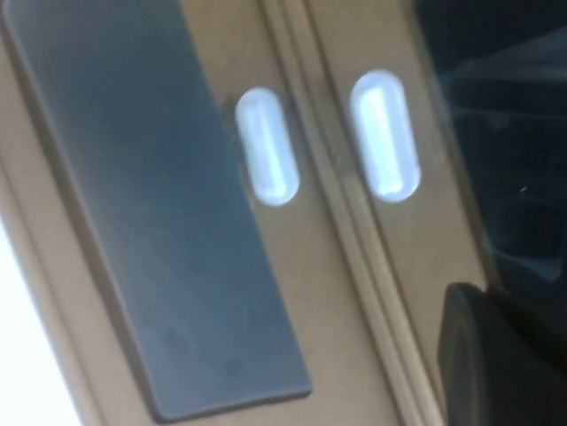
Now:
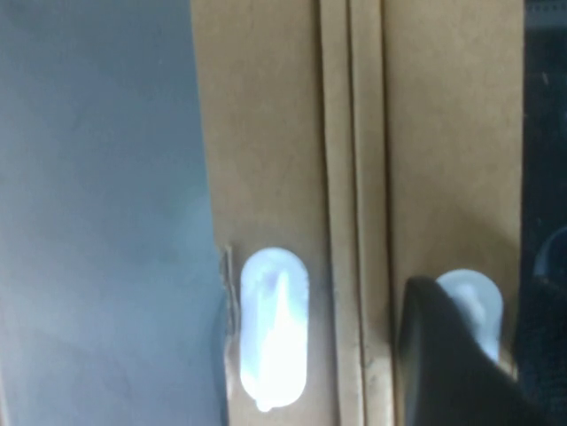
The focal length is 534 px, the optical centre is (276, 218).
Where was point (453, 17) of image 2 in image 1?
out of view
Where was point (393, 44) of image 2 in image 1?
out of view
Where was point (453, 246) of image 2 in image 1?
[356, 41]
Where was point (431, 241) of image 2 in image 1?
[342, 44]
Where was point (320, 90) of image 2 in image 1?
out of view
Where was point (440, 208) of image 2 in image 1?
[340, 19]
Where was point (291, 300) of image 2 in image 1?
[268, 119]
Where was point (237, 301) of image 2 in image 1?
[236, 135]
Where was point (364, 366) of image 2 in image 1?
[328, 150]
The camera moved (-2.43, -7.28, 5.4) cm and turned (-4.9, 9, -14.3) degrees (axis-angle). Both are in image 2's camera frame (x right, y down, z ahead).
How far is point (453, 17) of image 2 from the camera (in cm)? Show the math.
Same point in image 1: out of view, so can't triangulate
Depth ~ 10.7 cm
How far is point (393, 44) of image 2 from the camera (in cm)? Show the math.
Same point in image 1: out of view, so can't triangulate
Depth ~ 11.1 cm
